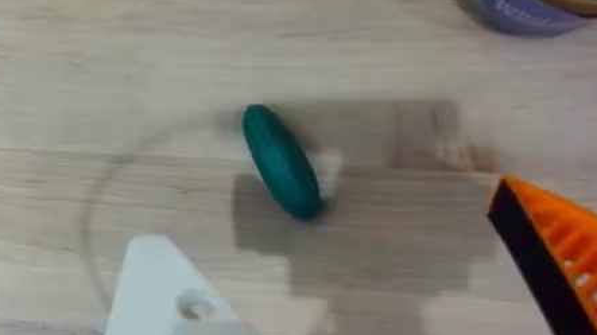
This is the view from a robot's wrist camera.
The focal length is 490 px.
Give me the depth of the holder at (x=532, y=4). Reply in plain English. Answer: Relative to the camera, the holder at (x=532, y=4) sits at a depth of 32.2 cm.
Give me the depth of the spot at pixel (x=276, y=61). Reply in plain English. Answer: Relative to the camera, the spot at pixel (x=276, y=61) sits at a depth of 38.3 cm.
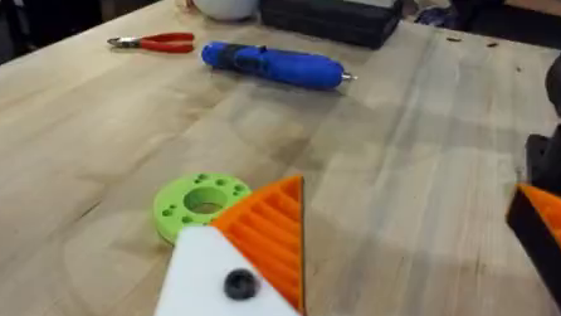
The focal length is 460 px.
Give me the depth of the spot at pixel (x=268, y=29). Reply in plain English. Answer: Relative to the camera, the spot at pixel (x=268, y=29) sits at a depth of 84.5 cm.
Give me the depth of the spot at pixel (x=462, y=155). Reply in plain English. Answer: Relative to the camera, the spot at pixel (x=462, y=155) sits at a depth of 52.6 cm.
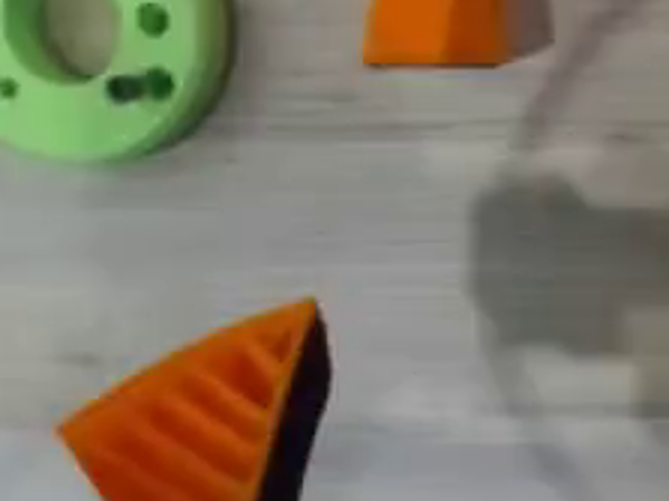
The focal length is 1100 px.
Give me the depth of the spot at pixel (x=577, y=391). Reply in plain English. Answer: Relative to the camera, the spot at pixel (x=577, y=391) sits at a depth of 34.7 cm.
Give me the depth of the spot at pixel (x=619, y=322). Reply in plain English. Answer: Relative to the camera, the spot at pixel (x=619, y=322) sits at a depth of 33.8 cm.
